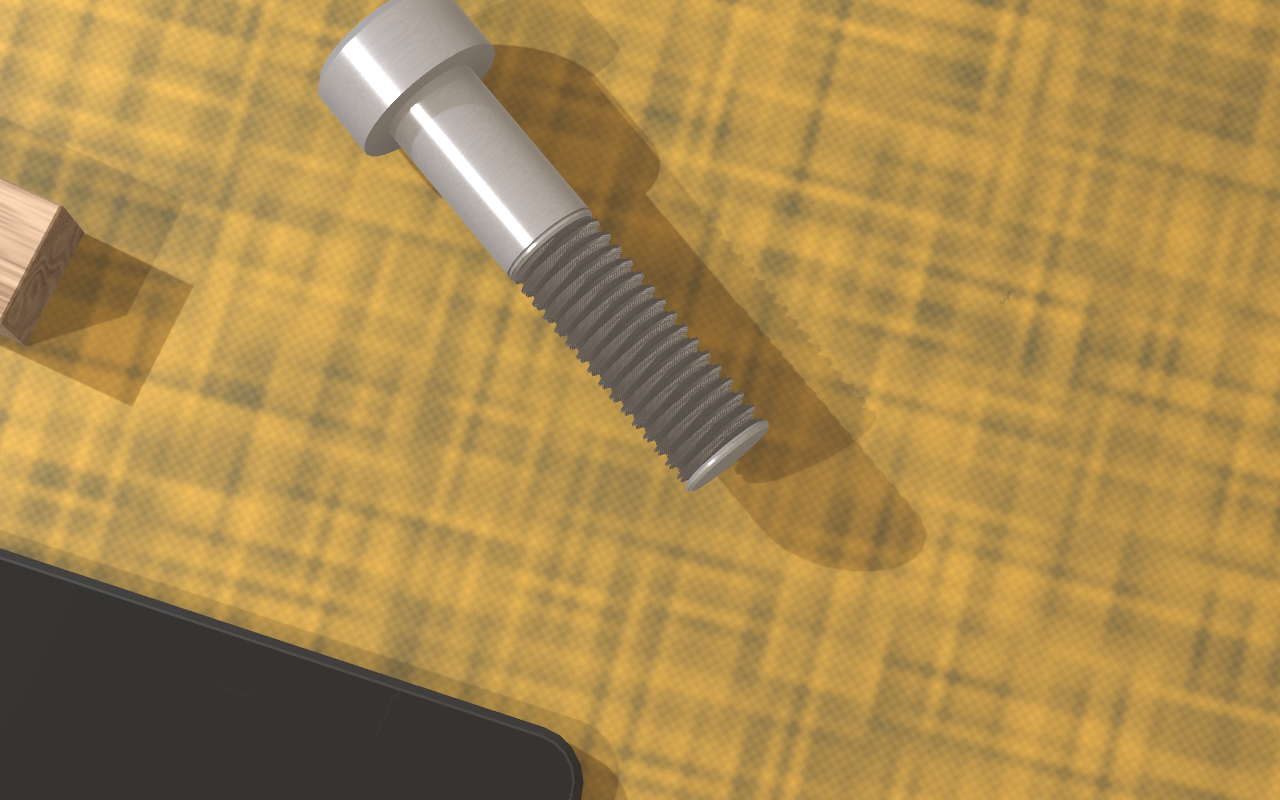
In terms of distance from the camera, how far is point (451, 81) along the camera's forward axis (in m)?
0.48

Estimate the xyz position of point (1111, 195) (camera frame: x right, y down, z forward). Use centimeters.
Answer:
(9.0, -3.9, 49.9)

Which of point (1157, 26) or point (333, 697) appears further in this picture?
point (1157, 26)

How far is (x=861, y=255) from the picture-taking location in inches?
19.55

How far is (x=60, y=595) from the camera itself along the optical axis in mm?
475

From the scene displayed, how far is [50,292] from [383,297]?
63 mm

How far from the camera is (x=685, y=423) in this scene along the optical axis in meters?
0.47

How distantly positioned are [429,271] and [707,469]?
7.1 centimetres

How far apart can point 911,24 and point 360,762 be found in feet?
0.58

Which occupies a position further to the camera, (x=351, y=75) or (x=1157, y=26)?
(x=1157, y=26)

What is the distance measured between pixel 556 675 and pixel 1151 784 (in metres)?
0.11

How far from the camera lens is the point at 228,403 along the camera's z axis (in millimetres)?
490

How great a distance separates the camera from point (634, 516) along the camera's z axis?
1.597 feet

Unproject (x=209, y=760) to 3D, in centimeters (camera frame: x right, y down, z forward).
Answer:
(-7.8, 6.5, 47.0)

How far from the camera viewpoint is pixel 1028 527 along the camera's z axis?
48.7 cm

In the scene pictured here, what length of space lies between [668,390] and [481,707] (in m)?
0.07

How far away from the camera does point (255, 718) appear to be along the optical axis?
471mm

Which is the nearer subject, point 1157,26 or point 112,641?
point 112,641

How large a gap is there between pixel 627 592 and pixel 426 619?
3.8 centimetres

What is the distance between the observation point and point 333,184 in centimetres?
49.9

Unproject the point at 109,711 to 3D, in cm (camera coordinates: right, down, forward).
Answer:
(-9.6, 5.6, 47.1)
